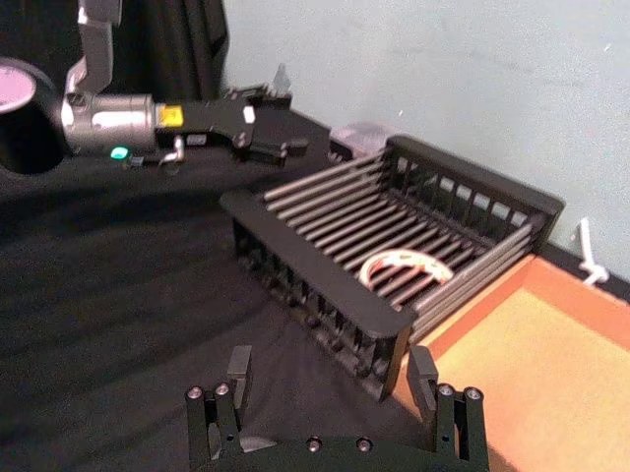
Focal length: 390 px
<question>pixel x=247, y=17 further from lens than pixel x=75, y=377
Reply YES or NO.</question>
<answer>YES.</answer>
<question>Which is at a greater distance from the camera, pixel x=350, y=325 or pixel x=86, y=167?</question>
<answer>pixel x=86, y=167</answer>
<question>Quick one: depth of pixel x=392, y=365, in inches?</question>
<answer>10.5</answer>
<question>What's the camera depth reading for pixel x=125, y=110, in inches?</question>
<answer>14.4</answer>
<question>Can you estimate how far pixel x=86, y=167 is from pixel x=597, y=309, in inches?</question>
<answer>27.3</answer>
